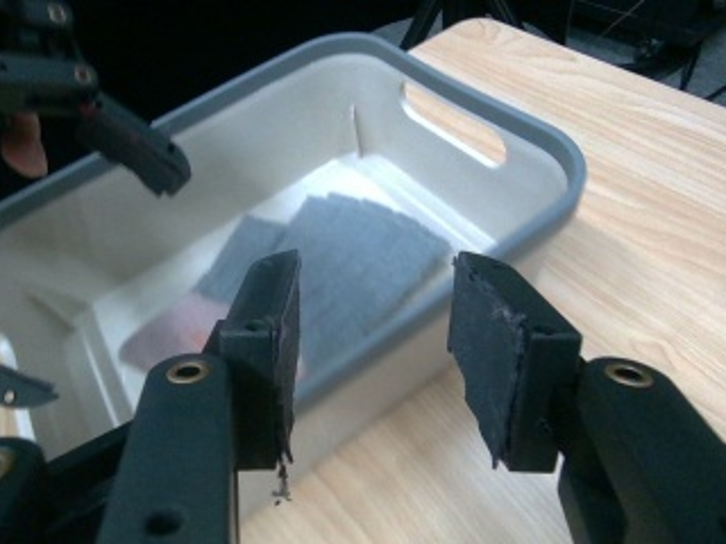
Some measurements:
> Where along the depth axis is the spot at pixel (457, 418), counting from the camera? A rough figure will do.
Estimated at 240 millimeters.
> Say whether the spot at pixel (55, 230) is located less than 600 millimeters from the camera that shot this. Write 1 for yes and 0 for no.
1
> Give me the range from the camera to the spot at pixel (286, 175). A rough figure will do.
346 millimeters or so.
> Find the distance between the spot at pixel (538, 75) and the camera. A rough figure will do.
399 millimeters, roughly.
> Determine whether the spot at pixel (611, 332) or the spot at pixel (300, 413) is closer to the camera.
The spot at pixel (300, 413) is closer to the camera.
> Now find how far the spot at pixel (55, 230) is from the spot at pixel (457, 418). A rough figure will do.
~239 millimeters
